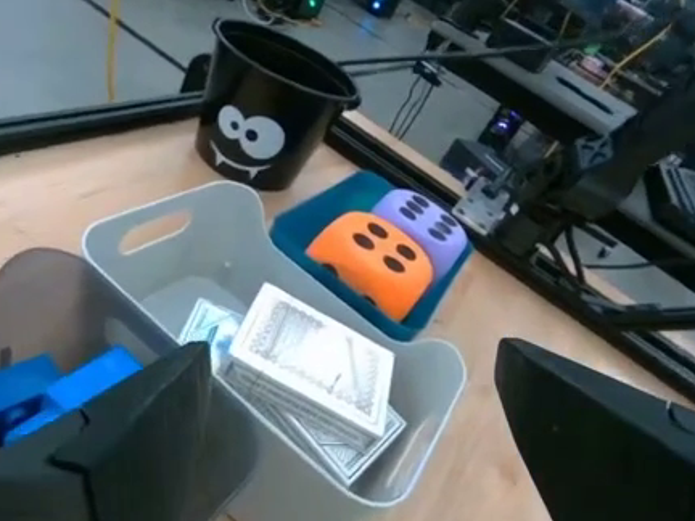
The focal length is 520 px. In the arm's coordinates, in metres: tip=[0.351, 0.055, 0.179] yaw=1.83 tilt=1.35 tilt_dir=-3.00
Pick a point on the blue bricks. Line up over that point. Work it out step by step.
Blue bricks: at (8, 397)
Spot straight below the gripper: below the picture
Error right in the picture ≈ -0.081 m
Error up in the picture ≈ 0.070 m
Picture right, in the arm's axes = (cos(yaw), sin(yaw)) = (cos(1.83), sin(1.83)) = (-0.256, 0.967)
Picture up, in the arm's axes = (-sin(yaw), cos(yaw)) = (-0.967, -0.256)
Move = error right × picture right + error up × picture up = -0.081 × (-0.256, 0.967) + 0.070 × (-0.967, -0.256) = (-0.047, -0.096) m
Goal = tip + move = (0.351, 0.055) + (-0.047, -0.096) = (0.304, -0.041) m
Length of the move = √((-0.047)² + (-0.096)²) = 0.107 m
Lined up already (within 0.02 m)? 0.107 ≥ 0.02, so no
